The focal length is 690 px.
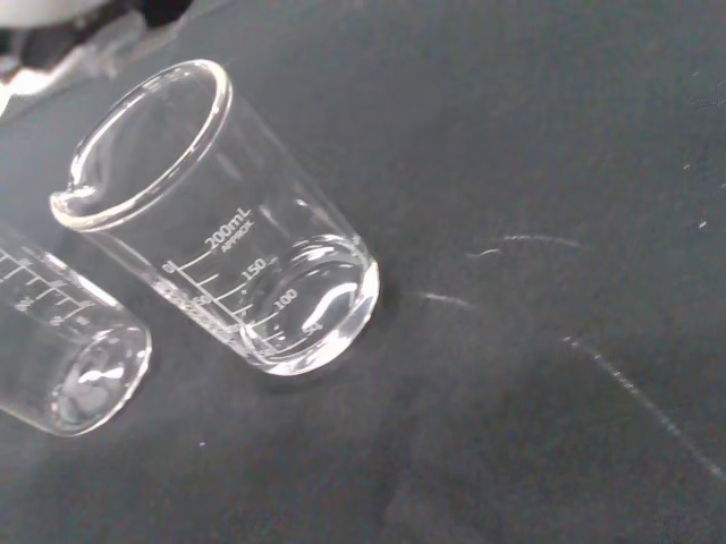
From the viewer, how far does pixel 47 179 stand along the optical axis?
19.68 inches

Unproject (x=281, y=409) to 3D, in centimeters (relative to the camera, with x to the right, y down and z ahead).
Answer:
(-3.0, 4.9, 25.0)

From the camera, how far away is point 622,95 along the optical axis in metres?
0.255

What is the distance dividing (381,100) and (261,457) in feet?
0.592

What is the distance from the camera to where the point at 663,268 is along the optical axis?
0.671ft

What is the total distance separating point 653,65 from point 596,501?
16.3 cm

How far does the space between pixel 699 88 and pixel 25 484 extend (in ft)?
1.018

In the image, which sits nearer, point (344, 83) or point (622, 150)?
point (622, 150)

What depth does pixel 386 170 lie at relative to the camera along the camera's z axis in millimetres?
301

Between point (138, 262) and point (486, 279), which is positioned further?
point (486, 279)

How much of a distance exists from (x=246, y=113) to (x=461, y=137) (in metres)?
0.106

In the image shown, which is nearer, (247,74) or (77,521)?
(77,521)

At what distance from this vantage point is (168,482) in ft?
0.848

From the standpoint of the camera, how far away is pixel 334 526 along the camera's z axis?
0.690ft

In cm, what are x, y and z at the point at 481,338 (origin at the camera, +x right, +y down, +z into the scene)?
(3.7, 2.1, 22.3)

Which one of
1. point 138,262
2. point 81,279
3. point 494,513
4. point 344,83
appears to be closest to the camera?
point 494,513

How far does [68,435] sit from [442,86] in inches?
8.94

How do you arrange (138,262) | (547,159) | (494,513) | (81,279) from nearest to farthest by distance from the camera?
1. (494,513)
2. (138,262)
3. (547,159)
4. (81,279)

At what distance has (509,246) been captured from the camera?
24.0 cm

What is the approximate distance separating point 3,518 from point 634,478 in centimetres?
25.9

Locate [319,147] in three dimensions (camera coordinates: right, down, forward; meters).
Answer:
(-0.023, -0.062, 0.339)

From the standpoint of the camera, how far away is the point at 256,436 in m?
0.248

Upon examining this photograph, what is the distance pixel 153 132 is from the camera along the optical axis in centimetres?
24.3
